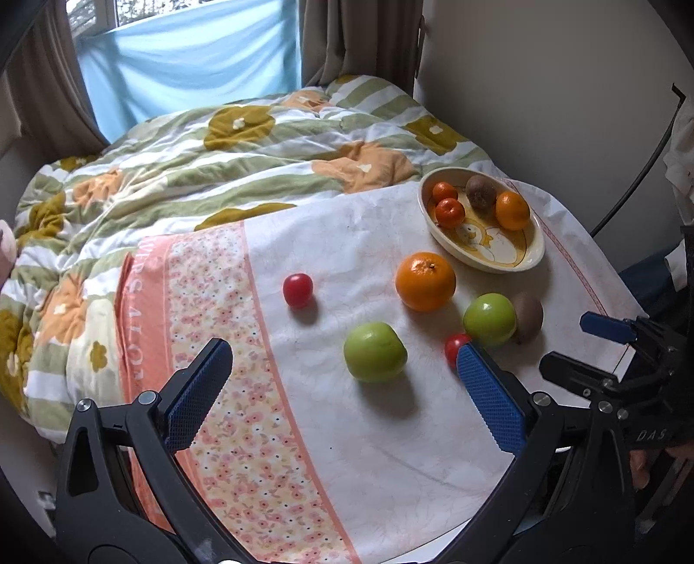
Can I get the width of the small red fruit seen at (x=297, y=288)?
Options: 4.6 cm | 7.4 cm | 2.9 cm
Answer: 2.9 cm
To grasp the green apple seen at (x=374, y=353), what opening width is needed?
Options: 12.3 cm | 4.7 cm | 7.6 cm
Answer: 4.7 cm
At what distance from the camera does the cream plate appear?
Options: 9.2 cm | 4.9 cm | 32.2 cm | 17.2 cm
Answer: 32.2 cm
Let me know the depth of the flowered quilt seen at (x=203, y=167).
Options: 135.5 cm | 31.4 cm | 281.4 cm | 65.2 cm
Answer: 65.2 cm
